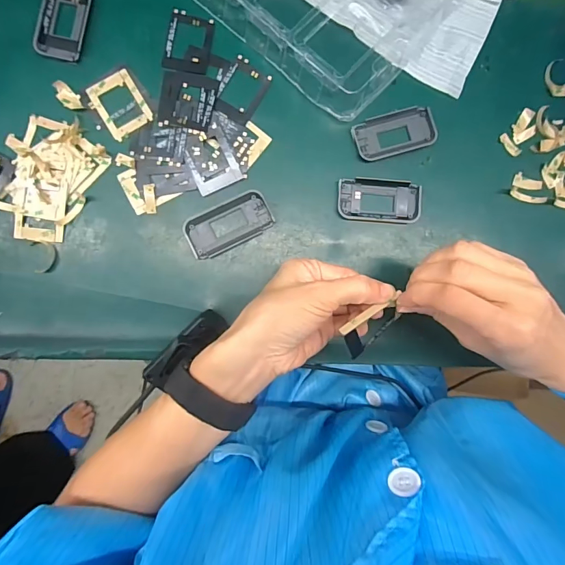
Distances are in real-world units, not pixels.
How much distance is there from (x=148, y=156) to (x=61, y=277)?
12.7 centimetres

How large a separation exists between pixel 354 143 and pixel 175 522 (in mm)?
314

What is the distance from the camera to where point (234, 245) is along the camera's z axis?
359mm

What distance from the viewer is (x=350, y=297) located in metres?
0.27

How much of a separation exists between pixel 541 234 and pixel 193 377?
34.3 centimetres

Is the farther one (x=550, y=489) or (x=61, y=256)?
(x=61, y=256)

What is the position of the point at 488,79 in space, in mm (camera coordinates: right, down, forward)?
(200, -197, 362)

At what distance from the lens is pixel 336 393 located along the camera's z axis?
46.0 cm

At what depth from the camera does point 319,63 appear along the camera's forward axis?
0.34m

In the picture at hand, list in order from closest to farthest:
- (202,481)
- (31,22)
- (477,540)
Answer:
(477,540) → (202,481) → (31,22)

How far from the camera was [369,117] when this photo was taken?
0.35 m

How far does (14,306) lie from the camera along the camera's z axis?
355 millimetres

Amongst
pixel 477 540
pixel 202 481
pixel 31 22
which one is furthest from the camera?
pixel 31 22

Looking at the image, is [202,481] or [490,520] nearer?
[490,520]

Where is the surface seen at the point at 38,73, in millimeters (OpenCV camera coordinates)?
(-209, -182, 341)

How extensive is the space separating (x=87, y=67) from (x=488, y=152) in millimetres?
376

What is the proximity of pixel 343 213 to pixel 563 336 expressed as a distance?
0.19 m

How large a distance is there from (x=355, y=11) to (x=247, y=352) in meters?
0.32

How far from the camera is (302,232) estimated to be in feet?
1.19

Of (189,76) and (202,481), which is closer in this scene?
(202,481)

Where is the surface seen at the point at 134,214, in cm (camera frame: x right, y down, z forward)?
(-12.8, -6.1, 35.4)

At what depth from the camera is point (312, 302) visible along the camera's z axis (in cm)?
27.1

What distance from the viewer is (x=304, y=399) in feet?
1.51
